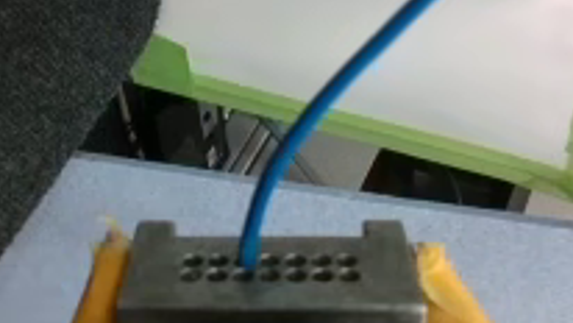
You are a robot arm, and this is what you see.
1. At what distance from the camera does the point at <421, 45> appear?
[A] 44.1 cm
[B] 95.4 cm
A
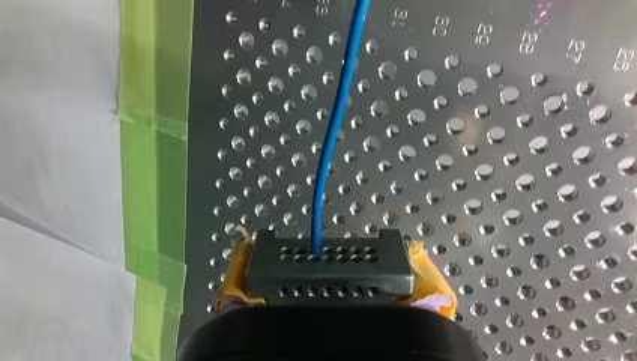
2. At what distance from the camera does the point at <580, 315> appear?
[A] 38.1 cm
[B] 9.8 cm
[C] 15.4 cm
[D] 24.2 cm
D
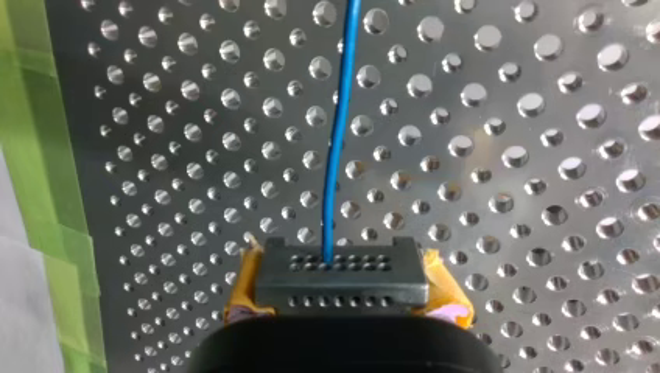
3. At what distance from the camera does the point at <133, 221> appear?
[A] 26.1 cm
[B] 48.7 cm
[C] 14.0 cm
A
